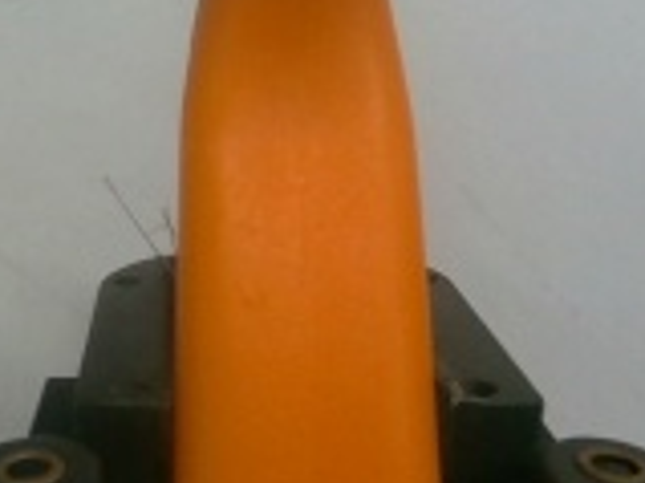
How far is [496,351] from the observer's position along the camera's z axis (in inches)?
3.51

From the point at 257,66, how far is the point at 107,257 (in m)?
0.129

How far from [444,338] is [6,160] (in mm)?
164

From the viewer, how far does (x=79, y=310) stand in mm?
199

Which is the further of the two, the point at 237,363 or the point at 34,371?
the point at 34,371

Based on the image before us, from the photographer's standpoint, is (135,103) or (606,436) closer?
(606,436)

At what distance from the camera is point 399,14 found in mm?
267

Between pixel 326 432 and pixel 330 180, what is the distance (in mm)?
24

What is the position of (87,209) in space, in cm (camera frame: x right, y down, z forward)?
(-5.9, -0.8, 21.5)

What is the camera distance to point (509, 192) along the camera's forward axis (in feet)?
0.768

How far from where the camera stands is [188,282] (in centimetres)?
8.2

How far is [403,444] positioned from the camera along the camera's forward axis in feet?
0.251

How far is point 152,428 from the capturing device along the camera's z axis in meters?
0.076

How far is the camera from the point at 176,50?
249 mm

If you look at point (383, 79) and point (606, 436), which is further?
point (606, 436)

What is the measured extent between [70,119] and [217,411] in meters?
0.172

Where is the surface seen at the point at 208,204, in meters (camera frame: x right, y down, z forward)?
(-0.011, -0.003, 0.084)

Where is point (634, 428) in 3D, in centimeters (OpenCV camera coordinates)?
(6.7, 4.1, 20.2)

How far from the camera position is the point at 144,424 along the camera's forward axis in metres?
0.076

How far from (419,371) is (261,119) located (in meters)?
0.029

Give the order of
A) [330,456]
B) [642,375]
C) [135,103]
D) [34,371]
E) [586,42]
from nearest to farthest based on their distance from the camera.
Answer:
[330,456] → [34,371] → [642,375] → [135,103] → [586,42]

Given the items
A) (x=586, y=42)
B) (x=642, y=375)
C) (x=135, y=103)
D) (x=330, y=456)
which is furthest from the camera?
(x=586, y=42)
